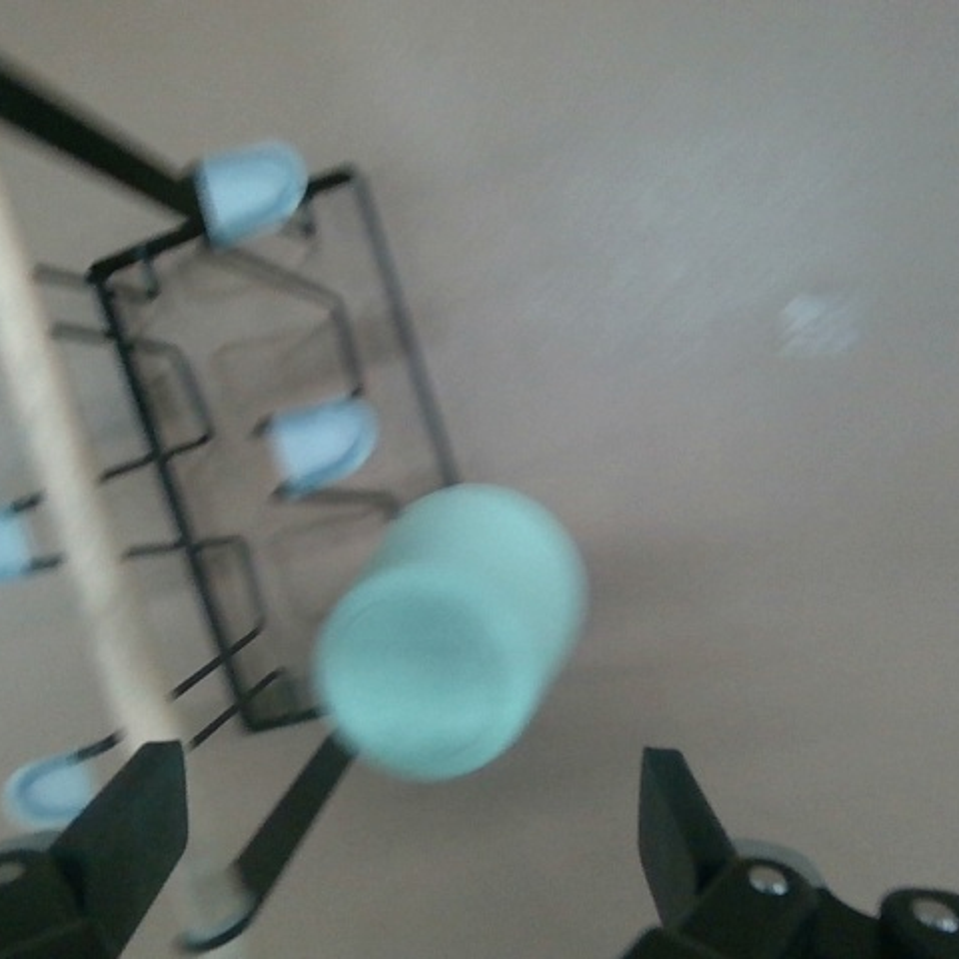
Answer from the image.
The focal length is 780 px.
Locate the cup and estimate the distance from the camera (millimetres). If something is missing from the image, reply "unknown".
x=450, y=632, 202 millimetres
